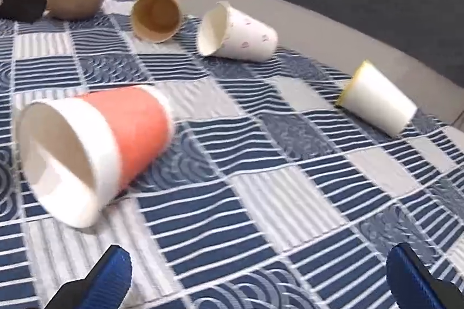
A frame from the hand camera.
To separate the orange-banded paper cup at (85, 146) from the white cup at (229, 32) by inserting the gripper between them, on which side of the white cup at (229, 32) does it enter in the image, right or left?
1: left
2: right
1
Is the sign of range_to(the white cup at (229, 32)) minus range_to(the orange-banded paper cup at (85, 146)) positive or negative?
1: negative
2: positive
2
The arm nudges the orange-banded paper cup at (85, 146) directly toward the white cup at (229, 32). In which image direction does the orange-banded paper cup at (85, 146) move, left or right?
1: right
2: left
1
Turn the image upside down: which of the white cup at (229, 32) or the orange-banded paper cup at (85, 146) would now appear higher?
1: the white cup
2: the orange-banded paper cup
2
